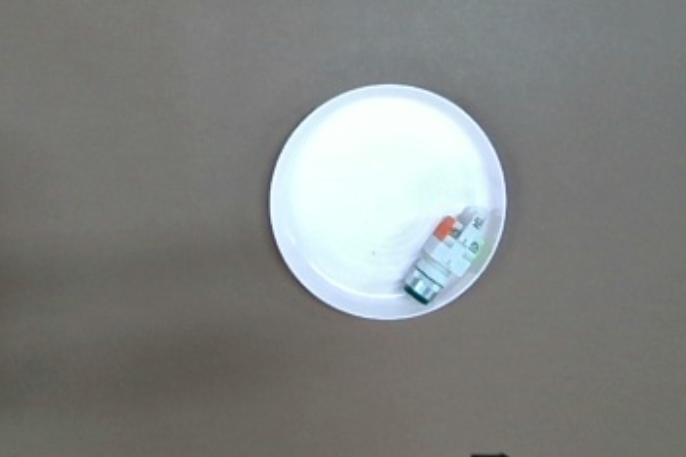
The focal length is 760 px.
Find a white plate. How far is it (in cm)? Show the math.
Location: (391, 157)
Edges: (271, 202), (504, 202)
Apparent span = 504 - 271 = 233 px
Physical span: about 18.5 cm
Distance from the camera = focal length * physical span / apparent span = 760 * 18.5 / 233 = 60.3 cm
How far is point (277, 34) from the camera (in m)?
0.600
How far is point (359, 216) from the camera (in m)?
0.607
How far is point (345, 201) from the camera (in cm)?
60.6
